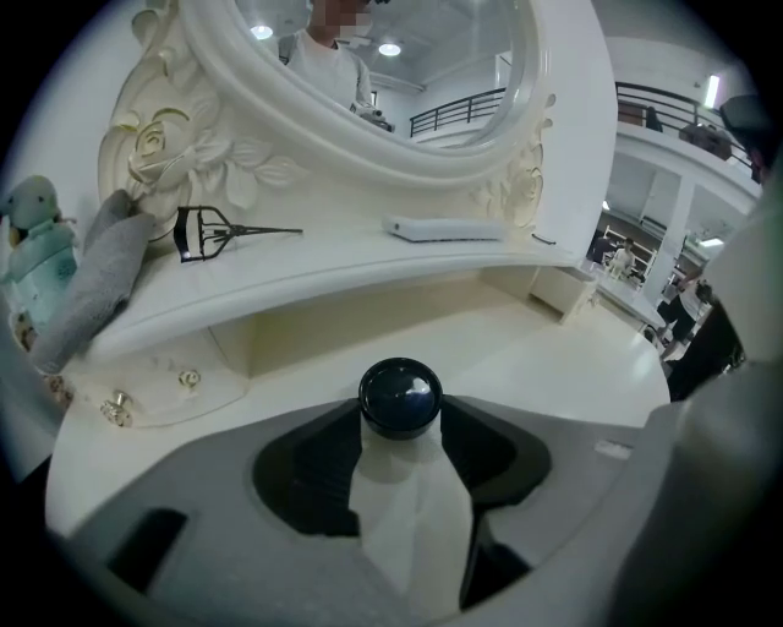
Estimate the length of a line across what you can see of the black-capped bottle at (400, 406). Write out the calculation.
Physical span ≈ 3.6 cm
Endpoints: (400, 358), (400, 439)
Span in pixels = 439 - 358 = 81 px
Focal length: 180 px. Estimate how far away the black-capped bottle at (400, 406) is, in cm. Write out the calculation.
Distance = focal length * physical span / span in pixels = 180 * 3.6 / 81 = 8.0 cm
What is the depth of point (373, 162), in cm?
15.3
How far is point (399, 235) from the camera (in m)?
0.157
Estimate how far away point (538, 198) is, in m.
0.311
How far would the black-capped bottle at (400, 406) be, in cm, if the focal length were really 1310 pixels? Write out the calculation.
Distance = focal length * physical span / span in pixels = 1310 * 3.6 / 81 = 58.2 cm
